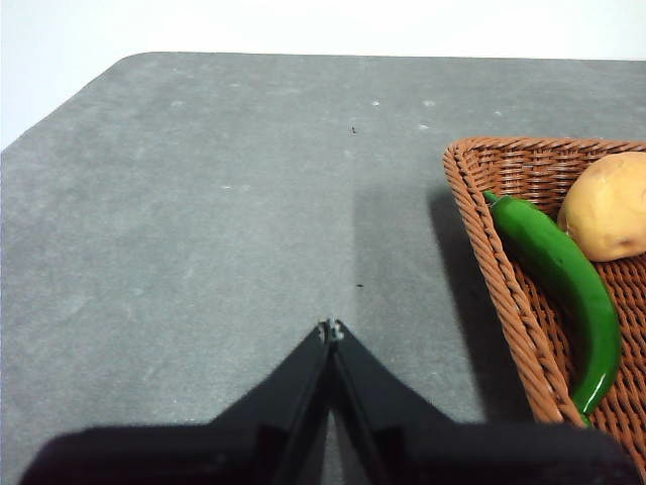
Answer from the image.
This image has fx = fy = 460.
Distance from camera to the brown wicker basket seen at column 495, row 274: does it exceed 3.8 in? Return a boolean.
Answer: True
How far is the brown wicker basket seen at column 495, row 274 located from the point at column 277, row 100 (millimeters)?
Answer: Around 414 mm.
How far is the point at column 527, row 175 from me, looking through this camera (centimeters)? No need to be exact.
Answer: Around 34 cm.
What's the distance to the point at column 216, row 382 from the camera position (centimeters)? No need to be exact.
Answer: Around 24 cm.
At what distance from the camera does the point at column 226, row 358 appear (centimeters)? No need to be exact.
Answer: Around 25 cm.
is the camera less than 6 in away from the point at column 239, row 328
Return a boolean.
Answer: False
